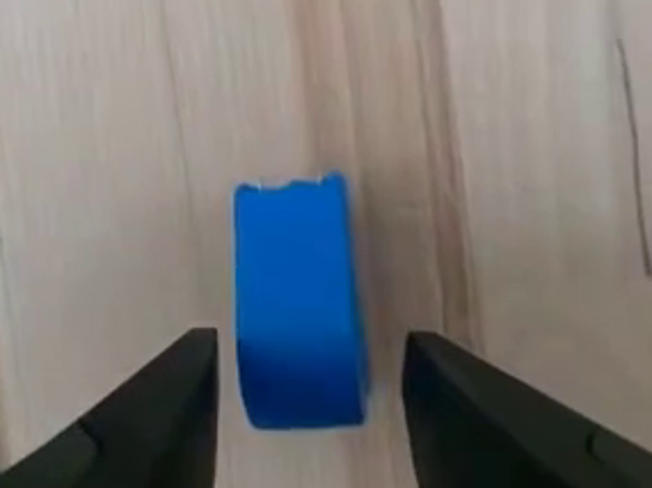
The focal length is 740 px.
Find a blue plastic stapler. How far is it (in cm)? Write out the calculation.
Position in the image: (296, 305)
Endpoints: (287, 183), (307, 427)
Apparent size = sqrt((307 - 287)^2 + (427 - 183)^2) = 245 px
Physical size ≈ 3.5 cm
Distance = focal length * physical size / apparent size = 740 * 3.5 / 245 = 10.6 cm
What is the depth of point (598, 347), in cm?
11.7
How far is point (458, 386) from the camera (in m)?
0.084
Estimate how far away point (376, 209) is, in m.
0.123
